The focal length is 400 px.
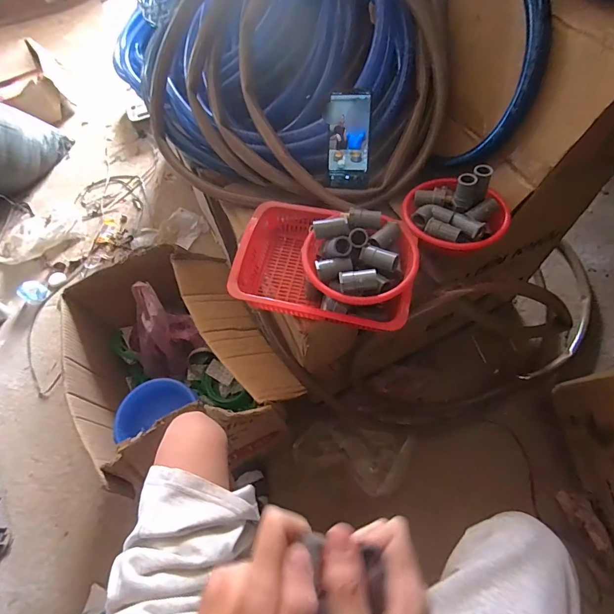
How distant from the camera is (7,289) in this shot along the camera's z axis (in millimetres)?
1359

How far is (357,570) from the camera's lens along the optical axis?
24.1cm

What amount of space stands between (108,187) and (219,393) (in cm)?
103.3

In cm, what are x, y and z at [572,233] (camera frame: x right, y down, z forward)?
(88.6, -24.5, 132.5)

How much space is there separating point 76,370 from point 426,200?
2.475ft

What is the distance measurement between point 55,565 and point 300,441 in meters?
0.65

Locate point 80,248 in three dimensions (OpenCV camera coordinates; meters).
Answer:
(-0.799, -0.207, 1.404)

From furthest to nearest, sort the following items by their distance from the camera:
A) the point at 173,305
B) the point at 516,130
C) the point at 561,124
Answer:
the point at 173,305 > the point at 516,130 > the point at 561,124

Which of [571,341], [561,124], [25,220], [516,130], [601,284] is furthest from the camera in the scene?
[25,220]

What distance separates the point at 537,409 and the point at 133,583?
99.0 cm

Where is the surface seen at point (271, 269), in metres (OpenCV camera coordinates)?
(-0.063, -0.068, 0.712)

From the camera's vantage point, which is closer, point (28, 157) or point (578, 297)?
point (578, 297)

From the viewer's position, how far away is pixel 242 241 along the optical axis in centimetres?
65.1

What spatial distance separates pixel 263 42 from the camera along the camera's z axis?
81.1cm

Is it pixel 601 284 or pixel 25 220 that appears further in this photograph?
pixel 25 220

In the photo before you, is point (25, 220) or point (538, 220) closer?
point (538, 220)

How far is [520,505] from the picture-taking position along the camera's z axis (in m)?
0.95

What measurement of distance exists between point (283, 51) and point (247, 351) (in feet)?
2.04

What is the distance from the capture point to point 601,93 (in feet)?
1.83

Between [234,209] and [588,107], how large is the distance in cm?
60.2

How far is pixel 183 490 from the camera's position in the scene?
0.48 metres

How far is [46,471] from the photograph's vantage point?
1.04m

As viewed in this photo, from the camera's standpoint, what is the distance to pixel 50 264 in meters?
1.36
